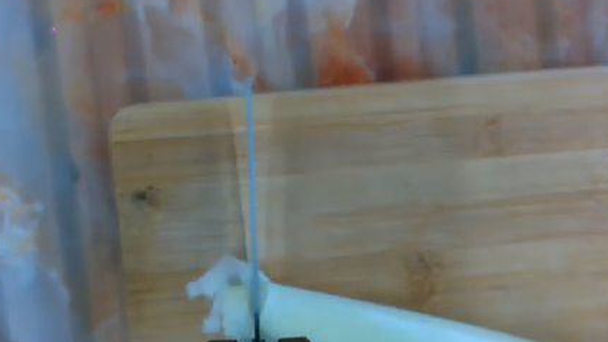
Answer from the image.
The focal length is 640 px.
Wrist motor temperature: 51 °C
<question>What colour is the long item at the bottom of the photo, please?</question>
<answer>Pale greenish white</answer>
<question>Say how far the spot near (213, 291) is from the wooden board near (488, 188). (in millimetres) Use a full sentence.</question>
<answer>The Euclidean distance from the spot near (213, 291) to the wooden board near (488, 188) measures 136 mm.</answer>
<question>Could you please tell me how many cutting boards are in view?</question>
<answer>There is one cutting board in view.</answer>
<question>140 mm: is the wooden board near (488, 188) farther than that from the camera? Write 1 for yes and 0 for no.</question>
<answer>1</answer>
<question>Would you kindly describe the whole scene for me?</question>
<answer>A wooden board lies on a surface with blurry grey, white and rusty orange streaks. A thin blade, seen nearly edge-on, extends over the board. A pale, elongated item lies at the bottom, with a ragged white piece at its left end.</answer>
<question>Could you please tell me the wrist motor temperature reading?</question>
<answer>51 °C</answer>
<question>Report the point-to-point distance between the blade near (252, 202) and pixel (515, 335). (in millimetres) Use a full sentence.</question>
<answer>The estimated distance from pixel (515, 335) to the blade near (252, 202) is 138 mm.</answer>
